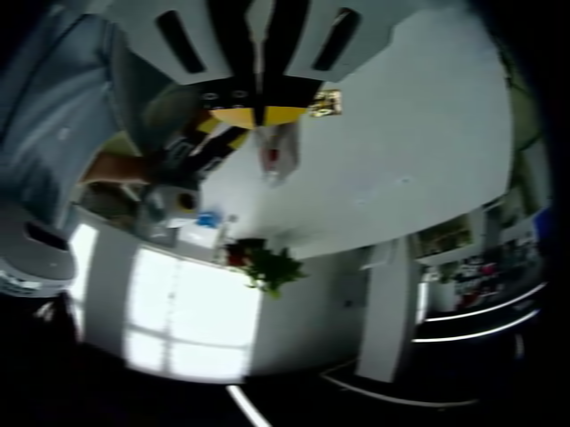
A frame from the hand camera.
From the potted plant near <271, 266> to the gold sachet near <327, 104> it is 93 cm.
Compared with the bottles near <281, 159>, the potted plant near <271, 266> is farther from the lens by 79 cm.
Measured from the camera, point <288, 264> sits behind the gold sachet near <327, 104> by 75 cm.
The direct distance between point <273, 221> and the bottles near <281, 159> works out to 68 cm.
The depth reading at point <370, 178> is 50 cm.
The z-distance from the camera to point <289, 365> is 206 cm.
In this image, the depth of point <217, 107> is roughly 8 cm.
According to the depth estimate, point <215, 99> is 7 cm from the camera.
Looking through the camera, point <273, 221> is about 93 cm away.
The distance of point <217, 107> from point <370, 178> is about 55 cm.
